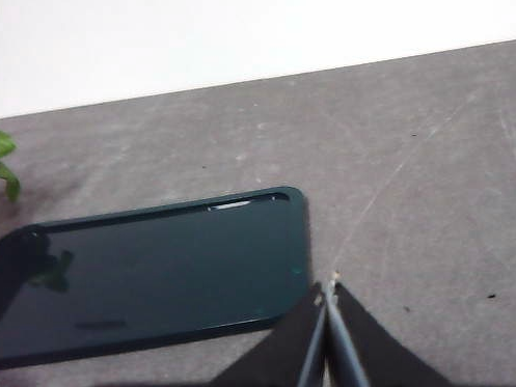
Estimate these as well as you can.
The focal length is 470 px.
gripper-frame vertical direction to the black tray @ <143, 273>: down
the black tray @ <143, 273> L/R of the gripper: left
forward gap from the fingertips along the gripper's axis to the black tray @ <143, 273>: 0.204 m
